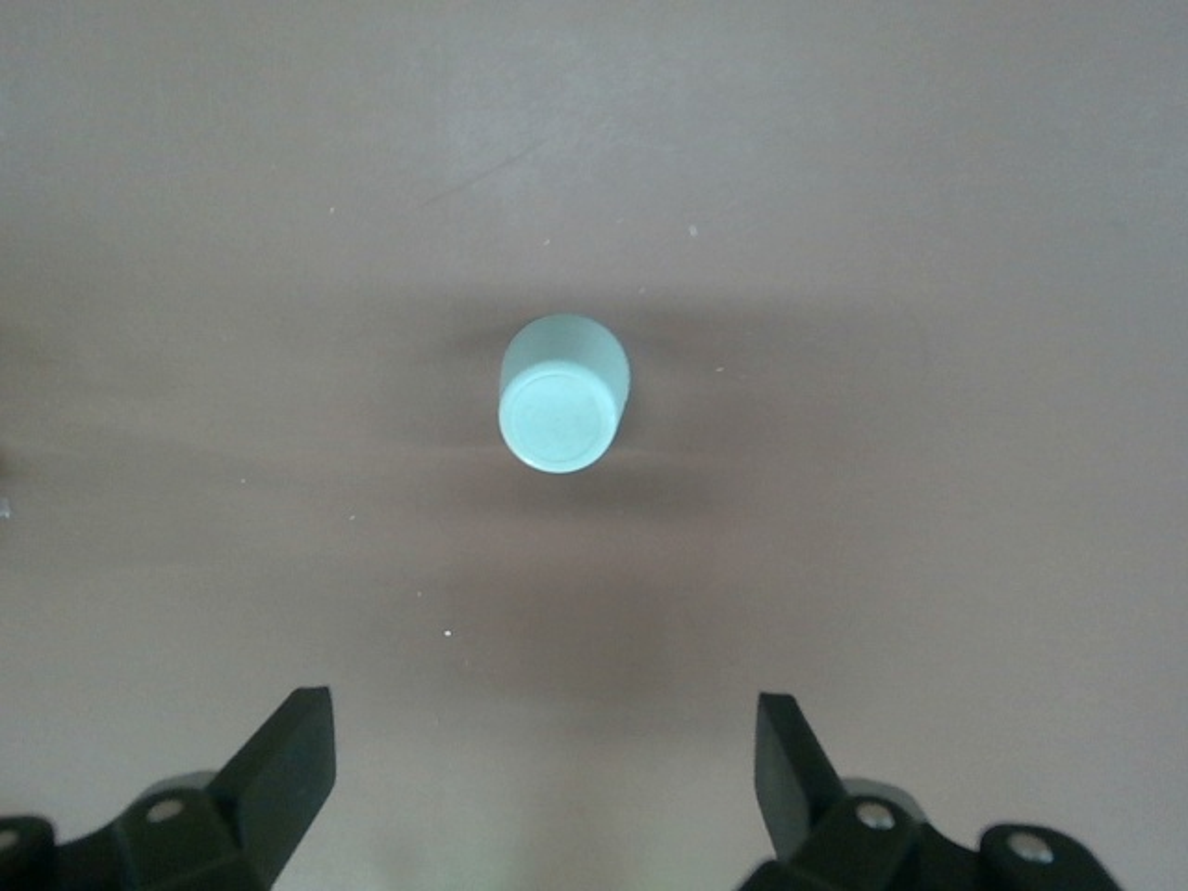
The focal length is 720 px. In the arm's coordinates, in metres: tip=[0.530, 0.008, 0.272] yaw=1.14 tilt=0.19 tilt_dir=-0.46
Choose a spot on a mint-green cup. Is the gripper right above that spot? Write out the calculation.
Mint-green cup: pixel (563, 394)
Going straight down, the gripper lands at: (574, 452)
Error right in the image ≈ -0.004 m
Error up in the image ≈ 0.029 m
Image right, in the arm's axes = (cos(yaw), sin(yaw)) = (cos(1.14), sin(1.14)) = (0.418, 0.909)
Image up, in the arm's axes = (-sin(yaw), cos(yaw)) = (-0.909, 0.418)
Move = error right × image right + error up × image up = -0.004 × (0.418, 0.909) + 0.029 × (-0.909, 0.418) = (-0.028, 0.008) m
Target = tip + move = (0.530, 0.008) + (-0.028, 0.008) = (0.502, 0.016) m
Distance to move = √((-0.028)² + 0.008²) = 0.029 m
Lined up (within 0.02 m)? 0.029 ≥ 0.02, so no
